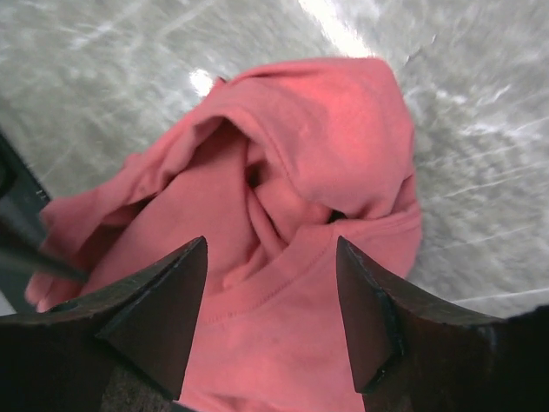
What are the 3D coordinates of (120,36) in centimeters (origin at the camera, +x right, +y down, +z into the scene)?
(-12.5, -13.7, 27.6)

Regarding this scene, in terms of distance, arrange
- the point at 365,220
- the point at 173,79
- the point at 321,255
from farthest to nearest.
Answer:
the point at 173,79 → the point at 321,255 → the point at 365,220

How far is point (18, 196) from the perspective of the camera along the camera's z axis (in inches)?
13.30

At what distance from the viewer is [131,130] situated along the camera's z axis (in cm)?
28.7

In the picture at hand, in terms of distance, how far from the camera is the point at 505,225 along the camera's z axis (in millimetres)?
213

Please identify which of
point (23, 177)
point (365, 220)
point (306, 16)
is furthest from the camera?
point (23, 177)

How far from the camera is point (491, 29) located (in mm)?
199

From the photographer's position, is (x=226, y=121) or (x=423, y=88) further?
(x=423, y=88)

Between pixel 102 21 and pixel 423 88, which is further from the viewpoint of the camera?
pixel 102 21

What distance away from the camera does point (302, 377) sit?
222 mm

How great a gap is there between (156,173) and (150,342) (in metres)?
0.156

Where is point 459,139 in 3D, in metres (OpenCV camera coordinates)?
(0.117, -0.042, 0.213)

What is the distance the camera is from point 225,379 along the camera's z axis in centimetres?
23.9

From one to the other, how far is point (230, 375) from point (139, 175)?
151mm

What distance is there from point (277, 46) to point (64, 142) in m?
0.213

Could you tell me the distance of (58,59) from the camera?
0.979 ft

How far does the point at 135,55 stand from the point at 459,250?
28.3 centimetres

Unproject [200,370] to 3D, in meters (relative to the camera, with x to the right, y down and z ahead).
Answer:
(-0.052, 0.116, 0.241)

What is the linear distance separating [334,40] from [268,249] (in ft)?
0.476

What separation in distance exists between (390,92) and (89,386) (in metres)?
0.164

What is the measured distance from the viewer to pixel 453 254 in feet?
0.739

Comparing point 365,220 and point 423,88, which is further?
point 423,88

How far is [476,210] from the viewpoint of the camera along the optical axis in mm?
217
